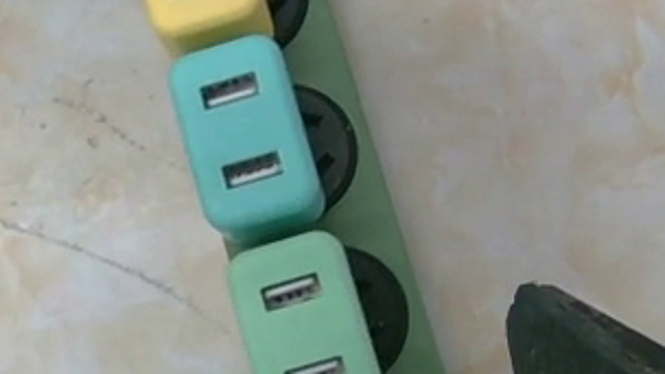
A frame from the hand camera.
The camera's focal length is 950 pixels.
- Is the gripper opening of 0.6 inches too narrow to fit around the teal plug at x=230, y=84? Return a boolean.
- True
- Which direction must the teal plug be moved, horizontally, to be centred in the photograph?
- Right.
